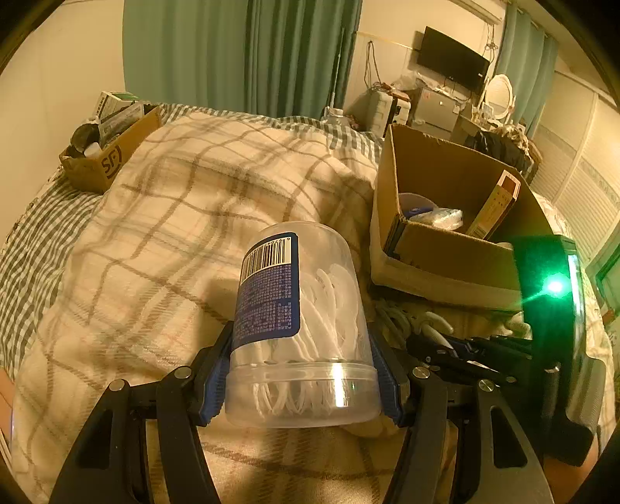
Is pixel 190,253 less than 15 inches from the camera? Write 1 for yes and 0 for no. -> 1
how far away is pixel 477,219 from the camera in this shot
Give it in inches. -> 9.3 inches
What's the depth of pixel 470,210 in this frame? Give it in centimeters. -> 30.0 centimeters
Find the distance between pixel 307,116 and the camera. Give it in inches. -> 75.9 inches
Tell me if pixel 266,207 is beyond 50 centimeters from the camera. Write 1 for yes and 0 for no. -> 0
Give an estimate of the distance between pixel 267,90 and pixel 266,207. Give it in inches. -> 87.2 inches
